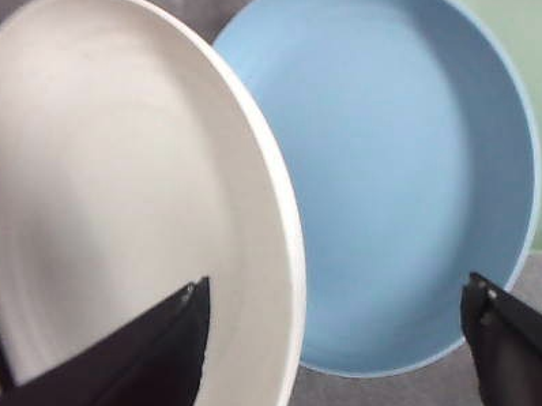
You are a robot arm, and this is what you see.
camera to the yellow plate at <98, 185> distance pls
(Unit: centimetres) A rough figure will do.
27 cm from the camera.
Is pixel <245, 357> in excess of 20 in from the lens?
No
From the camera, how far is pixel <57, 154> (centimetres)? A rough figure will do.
It's 28 cm away.
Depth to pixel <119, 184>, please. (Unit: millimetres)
265 mm, roughly.
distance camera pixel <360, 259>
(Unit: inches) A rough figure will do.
Depth: 12 in.
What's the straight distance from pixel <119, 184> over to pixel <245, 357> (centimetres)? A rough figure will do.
Straight line: 10 cm.
